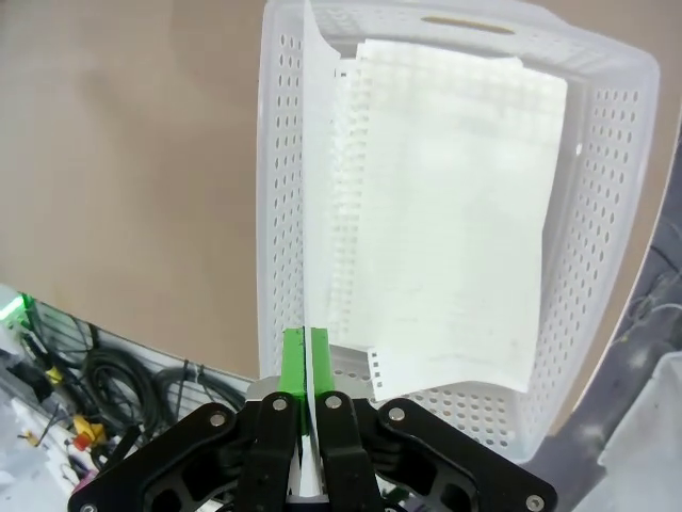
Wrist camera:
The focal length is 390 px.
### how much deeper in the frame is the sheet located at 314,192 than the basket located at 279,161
approximately 4.1 centimetres

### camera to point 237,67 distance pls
approximately 25.6 centimetres

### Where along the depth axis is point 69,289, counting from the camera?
approximately 39.5 centimetres

